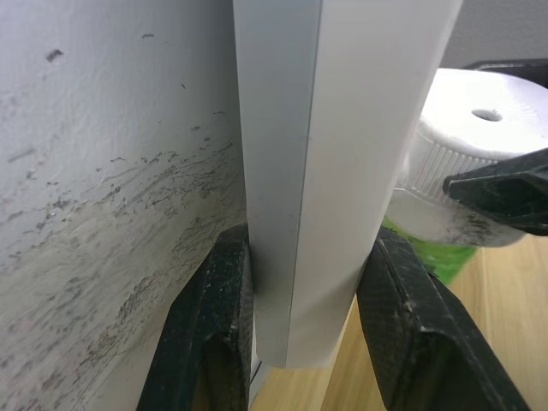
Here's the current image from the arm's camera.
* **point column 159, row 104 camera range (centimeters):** 7
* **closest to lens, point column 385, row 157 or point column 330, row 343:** point column 385, row 157
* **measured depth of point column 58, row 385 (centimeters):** 8
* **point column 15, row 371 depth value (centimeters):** 7
